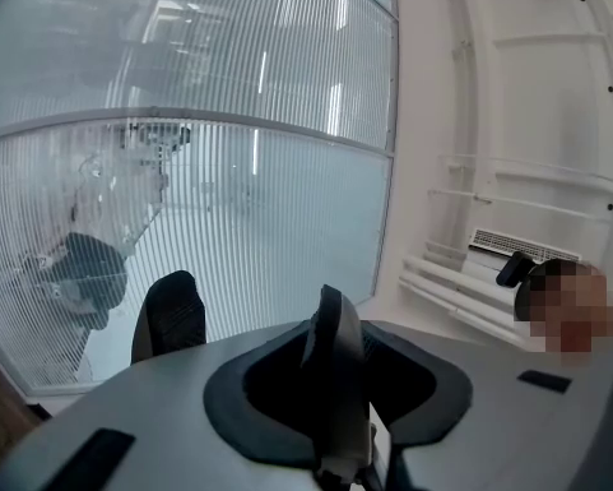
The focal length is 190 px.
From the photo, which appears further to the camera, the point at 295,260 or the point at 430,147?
the point at 430,147

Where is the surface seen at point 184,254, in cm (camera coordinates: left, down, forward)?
(47.8, 4.1, 70.7)

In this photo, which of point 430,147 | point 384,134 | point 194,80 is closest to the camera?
point 194,80

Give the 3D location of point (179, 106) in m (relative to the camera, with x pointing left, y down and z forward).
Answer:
(0.455, -0.458, 0.513)

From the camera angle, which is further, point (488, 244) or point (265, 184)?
point (488, 244)

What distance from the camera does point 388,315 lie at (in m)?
1.847

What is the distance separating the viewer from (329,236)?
1087 mm

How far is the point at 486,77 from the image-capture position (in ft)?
3.354

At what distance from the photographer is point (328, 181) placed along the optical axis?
3.176ft

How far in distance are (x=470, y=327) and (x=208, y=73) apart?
2.543 m

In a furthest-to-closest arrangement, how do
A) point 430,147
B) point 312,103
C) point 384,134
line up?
point 430,147 > point 384,134 > point 312,103

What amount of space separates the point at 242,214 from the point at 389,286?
1438mm

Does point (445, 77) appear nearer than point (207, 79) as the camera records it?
No

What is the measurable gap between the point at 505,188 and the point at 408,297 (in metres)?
1.559

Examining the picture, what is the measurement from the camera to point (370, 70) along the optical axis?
33.75 inches

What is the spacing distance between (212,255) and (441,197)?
218.6cm

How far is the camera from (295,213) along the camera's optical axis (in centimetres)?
92.4

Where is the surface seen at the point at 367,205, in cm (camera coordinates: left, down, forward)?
(-39.7, -25.7, 119.2)

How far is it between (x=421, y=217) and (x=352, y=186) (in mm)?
1009

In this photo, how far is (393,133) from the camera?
43.80 inches

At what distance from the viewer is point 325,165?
929mm

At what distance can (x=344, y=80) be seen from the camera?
31.67 inches

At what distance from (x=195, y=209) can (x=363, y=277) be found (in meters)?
1.164
